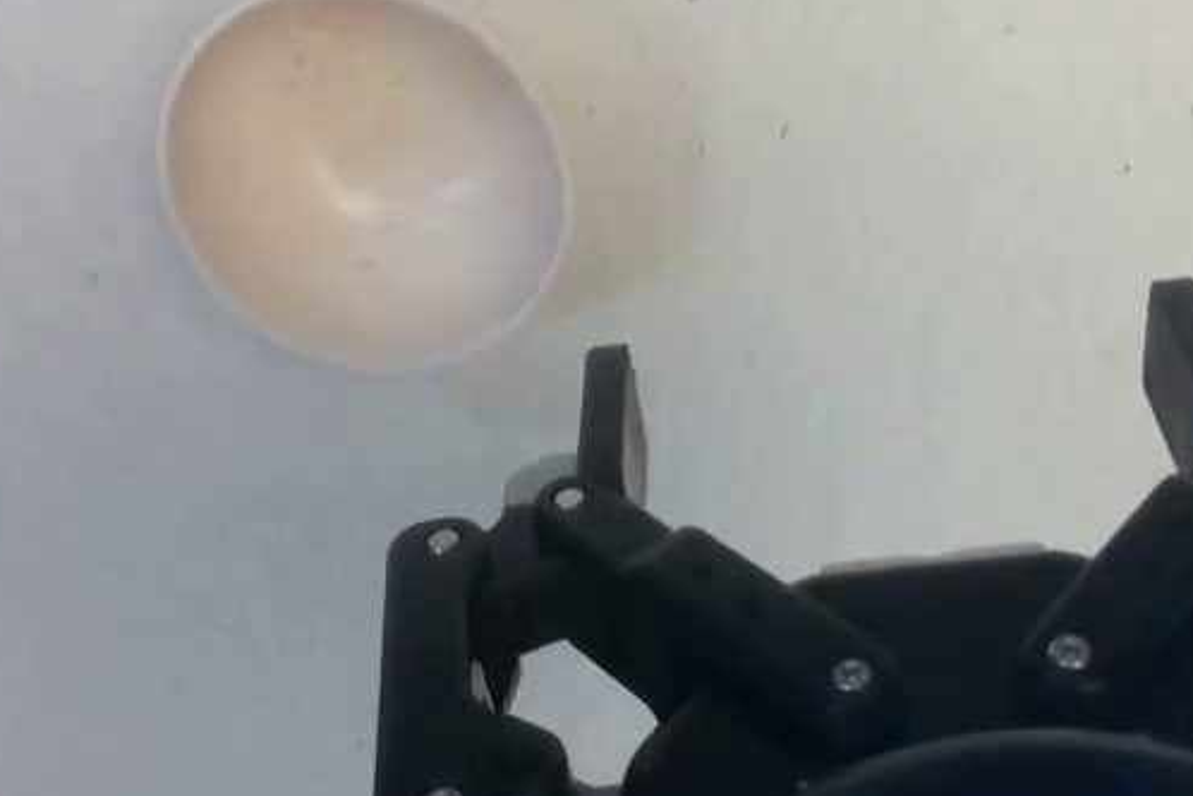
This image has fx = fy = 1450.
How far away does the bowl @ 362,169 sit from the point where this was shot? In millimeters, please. 483 mm
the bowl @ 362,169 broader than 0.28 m nope
